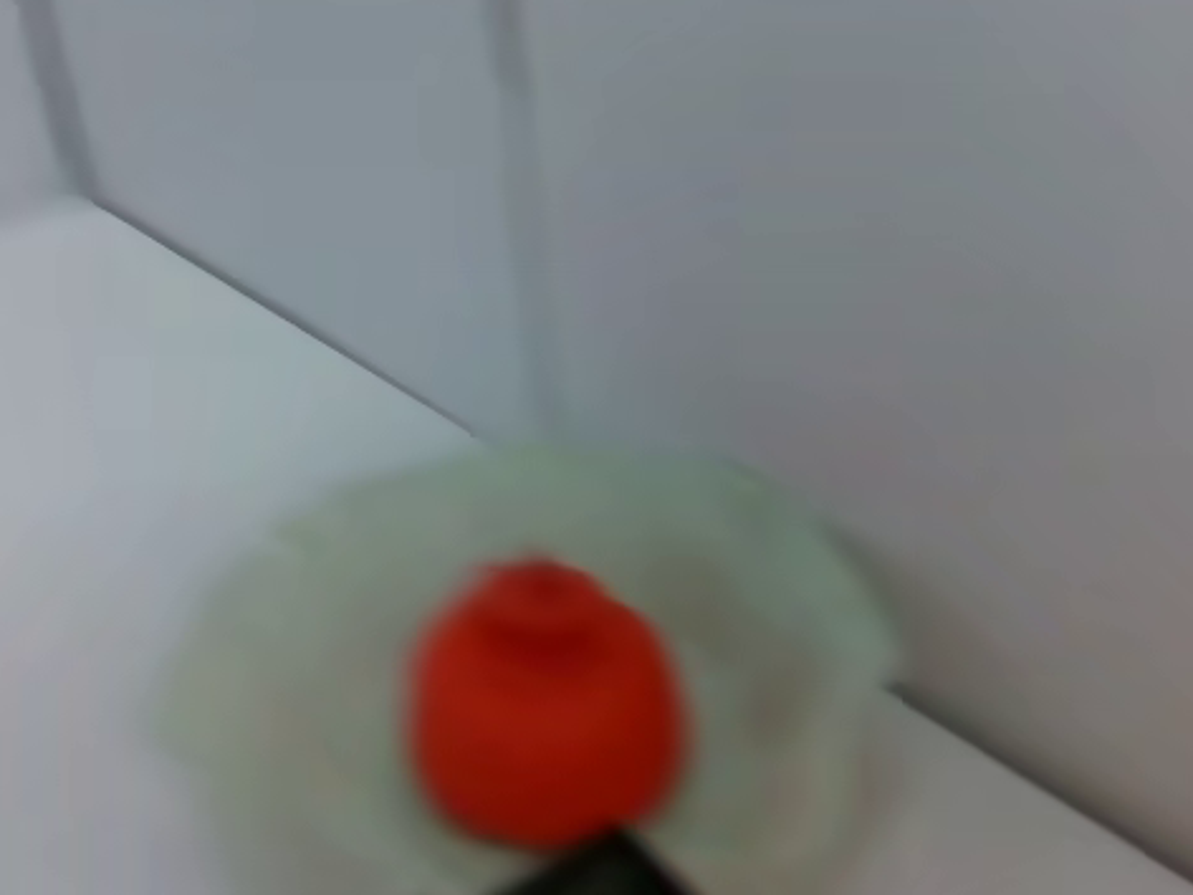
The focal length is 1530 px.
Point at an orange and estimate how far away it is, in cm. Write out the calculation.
Location: (542, 699)
Opposite edges: (404, 731), (677, 677)
Size in pixels = √((677 - 404)² + (731 - 677)²) = 278 px
Physical size ≈ 8.4 cm
Depth = focal length × physical size / size in pixels = 1530 × 8.4 / 278 = 46.2 cm
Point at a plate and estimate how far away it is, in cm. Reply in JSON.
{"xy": [286, 618], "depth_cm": 49.2}
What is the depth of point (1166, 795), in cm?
44.6
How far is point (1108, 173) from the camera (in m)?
0.375
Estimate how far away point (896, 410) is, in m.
0.460
